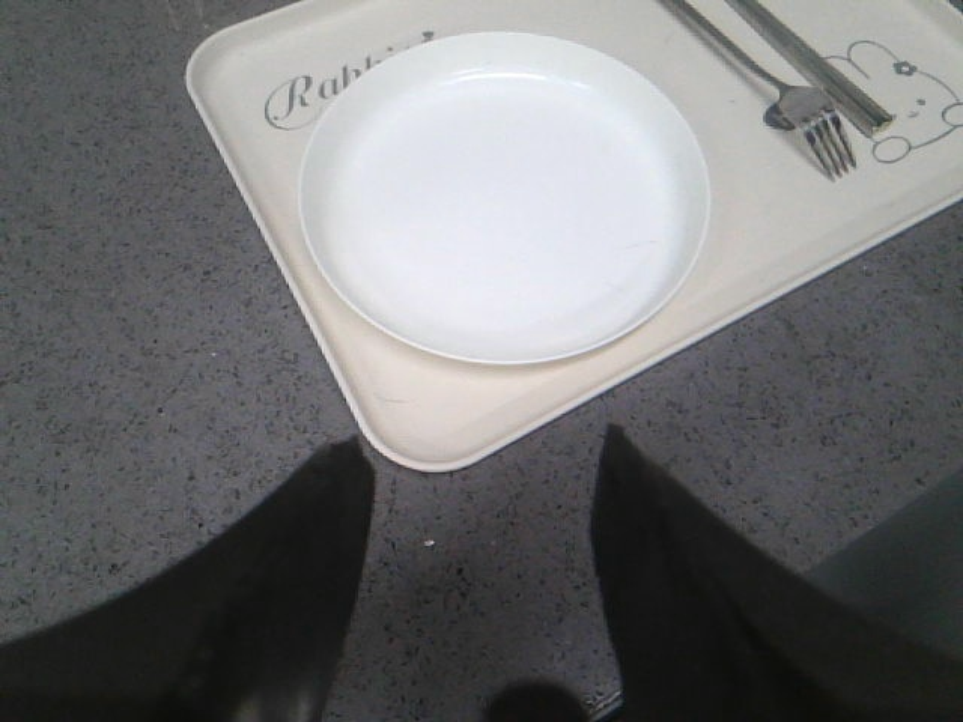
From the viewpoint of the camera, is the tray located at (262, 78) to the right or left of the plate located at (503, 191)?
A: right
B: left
B
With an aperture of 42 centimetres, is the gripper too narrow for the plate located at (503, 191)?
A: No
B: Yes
A
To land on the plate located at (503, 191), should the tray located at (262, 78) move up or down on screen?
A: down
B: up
A
